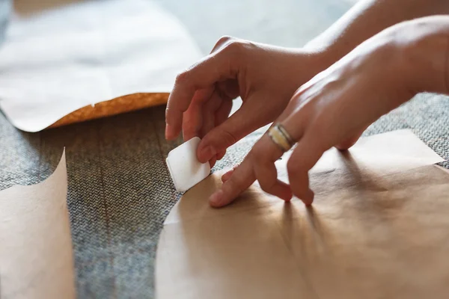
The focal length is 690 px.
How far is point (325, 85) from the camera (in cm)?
50.3
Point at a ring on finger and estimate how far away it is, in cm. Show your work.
Location: (280, 137)
Opposite edges: (272, 126), (290, 148)
Size in pixels = sqrt((290 - 272)^2 + (148 - 126)^2) = 28 px
Physical size: about 2.1 cm
Distance from the camera = focal length * physical size / size in pixels = 690 * 2.1 / 28 = 51.8 cm
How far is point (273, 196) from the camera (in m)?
0.54
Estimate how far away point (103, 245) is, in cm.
51.1
